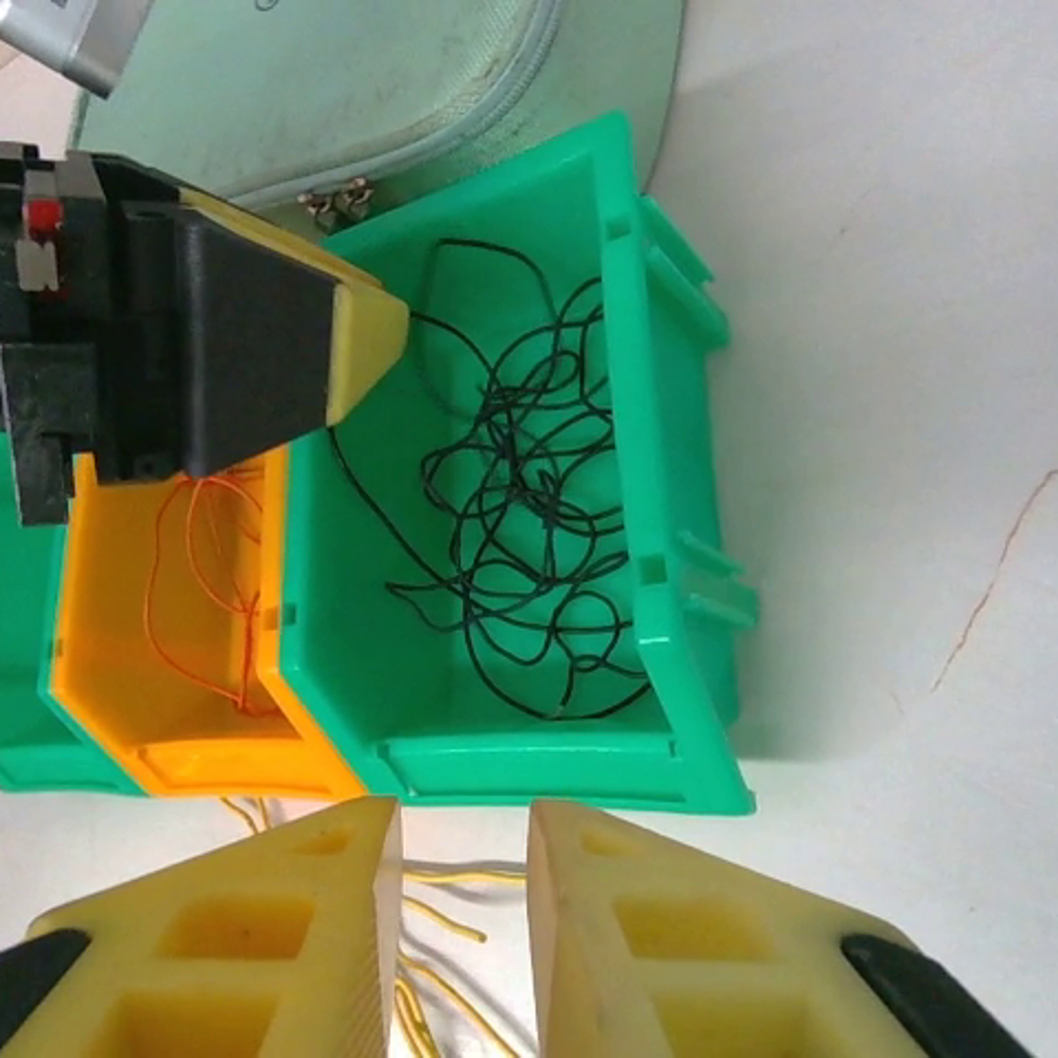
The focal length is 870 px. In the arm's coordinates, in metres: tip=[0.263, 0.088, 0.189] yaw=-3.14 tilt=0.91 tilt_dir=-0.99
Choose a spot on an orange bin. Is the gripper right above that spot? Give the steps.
Orange bin: at (155, 695)
Spot straight below the gripper: (834, 792)
Error right in the picture ~ -0.245 m
Error up in the picture ~ 0.031 m
Picture right, in the arm's axes = (cos(yaw), sin(yaw)) = (cos(-3.14), sin(-3.14)) = (-1.000, -0.002)
Picture up, in the arm's axes = (-sin(yaw), cos(yaw)) = (0.002, -1.000)
Move = error right * picture right + error up * picture up = -0.245 * (-1.000, -0.002) + 0.031 * (0.002, -1.000) = (0.245, -0.031) m
Target = tip + move = (0.263, 0.088) + (0.245, -0.031) = (0.508, 0.057) m
Length of the move = sqrt(0.245**2 + (-0.031)**2) = 0.247 m
Lined up (within 0.02 m)? 0.247 >= 0.02, so no
